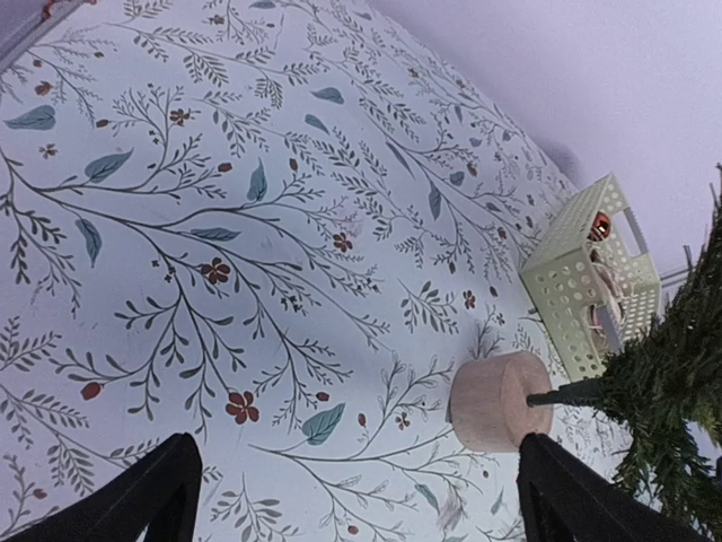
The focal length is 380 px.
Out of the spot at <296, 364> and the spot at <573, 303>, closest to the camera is the spot at <296, 364>.
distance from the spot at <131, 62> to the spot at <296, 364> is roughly 230 millimeters
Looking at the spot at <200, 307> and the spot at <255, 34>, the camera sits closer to the spot at <200, 307>.
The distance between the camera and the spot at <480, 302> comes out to 326 millimeters.
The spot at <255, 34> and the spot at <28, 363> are 291 millimeters apart.
